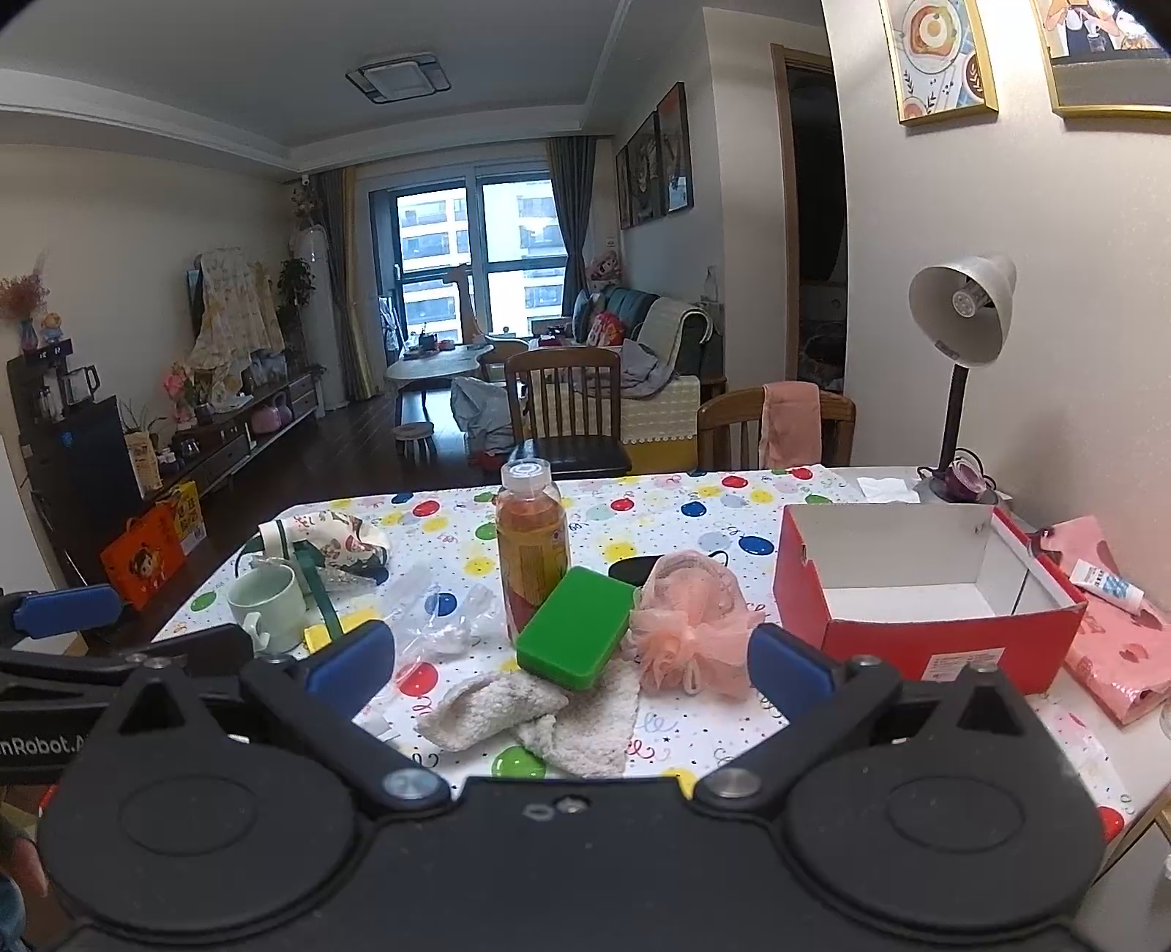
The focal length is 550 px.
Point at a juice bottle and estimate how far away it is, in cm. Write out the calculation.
Pixel: (533, 546)
Edge pixels: (499, 551), (568, 543)
Apparent size = √((568 - 499)² + (551 - 543)²) = 69 px
Actual size ≈ 6.5 cm
Distance from the camera = focal length × actual size / apparent size = 550 × 6.5 / 69 = 51.8 cm
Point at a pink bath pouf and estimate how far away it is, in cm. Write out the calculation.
Pixel: (692, 625)
Edge pixels: (684, 692), (706, 555)
Apparent size = √((706 - 684)² + (692 - 555)²) = 139 px
Actual size ≈ 12.6 cm
Distance from the camera = focal length × actual size / apparent size = 550 × 12.6 / 139 = 49.9 cm
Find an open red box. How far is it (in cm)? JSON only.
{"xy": [926, 597], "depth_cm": 54.3}
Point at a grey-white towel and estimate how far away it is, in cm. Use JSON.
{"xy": [529, 709], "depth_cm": 42.3}
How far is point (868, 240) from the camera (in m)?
1.09
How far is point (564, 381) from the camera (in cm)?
218.4
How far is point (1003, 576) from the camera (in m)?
0.48
